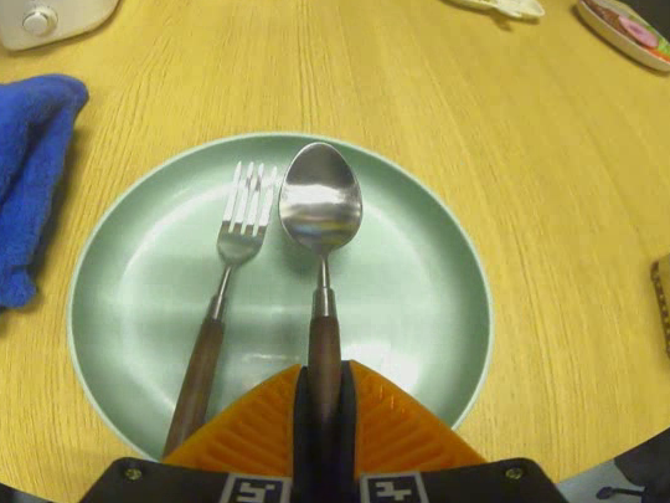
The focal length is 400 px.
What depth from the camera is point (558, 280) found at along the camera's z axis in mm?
221

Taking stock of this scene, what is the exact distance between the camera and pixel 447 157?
252 millimetres

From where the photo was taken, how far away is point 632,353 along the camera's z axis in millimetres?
202

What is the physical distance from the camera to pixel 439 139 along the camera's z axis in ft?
0.846

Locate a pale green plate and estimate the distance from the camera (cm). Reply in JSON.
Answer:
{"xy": [148, 293], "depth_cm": 18.2}

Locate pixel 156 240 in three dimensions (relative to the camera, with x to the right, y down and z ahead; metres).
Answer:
(-0.091, -0.004, 0.192)

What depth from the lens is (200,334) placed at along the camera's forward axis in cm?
17.3

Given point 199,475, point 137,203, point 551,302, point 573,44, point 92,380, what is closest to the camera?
point 199,475

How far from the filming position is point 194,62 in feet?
0.867

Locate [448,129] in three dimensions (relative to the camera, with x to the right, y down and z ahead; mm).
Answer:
(81, -97, 263)

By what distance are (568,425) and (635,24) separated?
2.165 ft

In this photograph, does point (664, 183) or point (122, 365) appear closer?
point (122, 365)

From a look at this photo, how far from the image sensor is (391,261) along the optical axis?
206 millimetres

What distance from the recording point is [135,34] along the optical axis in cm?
27.3

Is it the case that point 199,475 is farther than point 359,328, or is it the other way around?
point 359,328

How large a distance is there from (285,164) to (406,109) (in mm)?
113

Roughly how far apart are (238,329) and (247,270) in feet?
0.114

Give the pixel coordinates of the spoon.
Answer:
(320,204)

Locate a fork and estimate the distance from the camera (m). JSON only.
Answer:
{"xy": [237, 245], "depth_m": 0.197}

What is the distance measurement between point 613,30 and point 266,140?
517 millimetres
